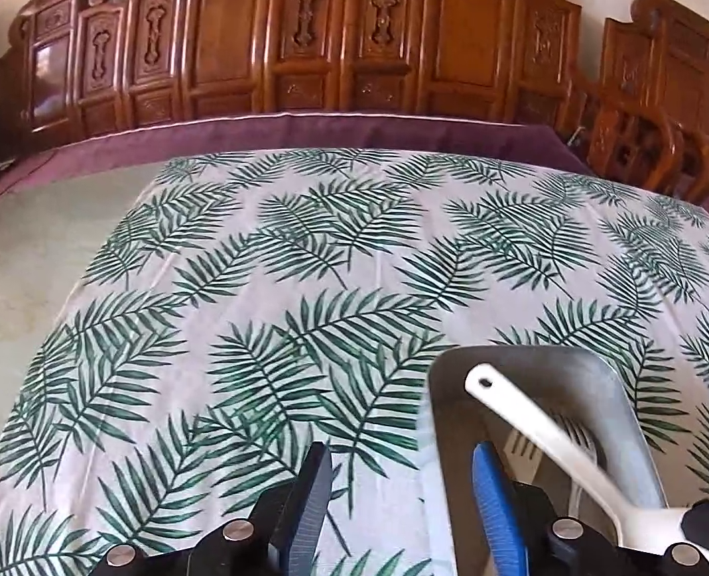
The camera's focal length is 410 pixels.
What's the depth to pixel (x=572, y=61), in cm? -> 100.4 cm.
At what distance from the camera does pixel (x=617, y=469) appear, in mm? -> 187 mm.
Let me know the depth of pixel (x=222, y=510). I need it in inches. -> 7.8 in.
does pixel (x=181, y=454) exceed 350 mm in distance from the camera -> Nope.
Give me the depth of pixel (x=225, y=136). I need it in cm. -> 95.7 cm.
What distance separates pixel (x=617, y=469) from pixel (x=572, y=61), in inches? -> 50.1 in.
